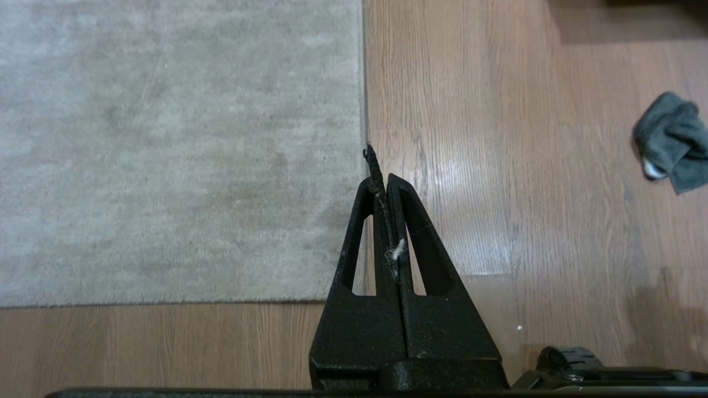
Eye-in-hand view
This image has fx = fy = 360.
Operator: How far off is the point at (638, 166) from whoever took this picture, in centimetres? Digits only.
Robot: 71.0
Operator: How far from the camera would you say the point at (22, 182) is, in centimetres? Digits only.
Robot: 72.8
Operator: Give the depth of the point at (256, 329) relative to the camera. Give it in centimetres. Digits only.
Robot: 66.9
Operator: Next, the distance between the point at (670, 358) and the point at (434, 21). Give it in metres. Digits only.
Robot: 0.797
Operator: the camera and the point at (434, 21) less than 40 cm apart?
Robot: No
